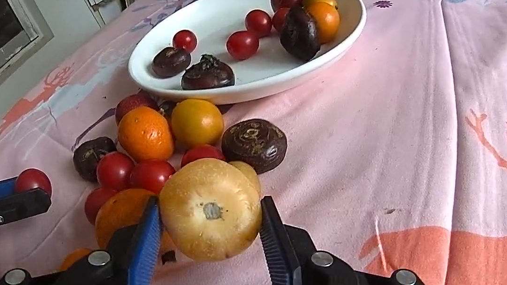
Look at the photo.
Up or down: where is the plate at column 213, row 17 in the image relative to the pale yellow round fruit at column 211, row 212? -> Up
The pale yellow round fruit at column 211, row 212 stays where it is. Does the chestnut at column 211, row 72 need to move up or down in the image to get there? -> Down
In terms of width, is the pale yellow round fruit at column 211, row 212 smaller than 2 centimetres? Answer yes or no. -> No
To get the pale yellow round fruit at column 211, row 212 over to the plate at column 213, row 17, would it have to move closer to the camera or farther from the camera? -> Farther
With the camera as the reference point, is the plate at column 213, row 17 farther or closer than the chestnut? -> Farther
